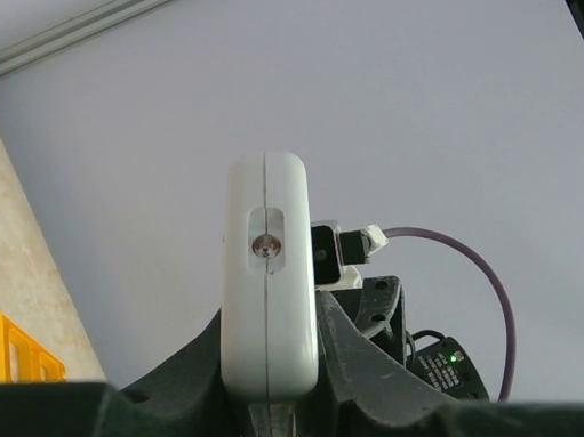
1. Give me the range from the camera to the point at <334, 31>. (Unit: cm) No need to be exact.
83 cm.
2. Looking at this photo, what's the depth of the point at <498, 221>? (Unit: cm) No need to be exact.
82 cm.
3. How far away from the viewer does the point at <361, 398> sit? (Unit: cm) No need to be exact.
8 cm.
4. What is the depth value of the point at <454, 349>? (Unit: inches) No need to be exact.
14 in.
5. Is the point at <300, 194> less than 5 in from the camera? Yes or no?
Yes.
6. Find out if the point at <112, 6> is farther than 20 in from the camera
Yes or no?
Yes.
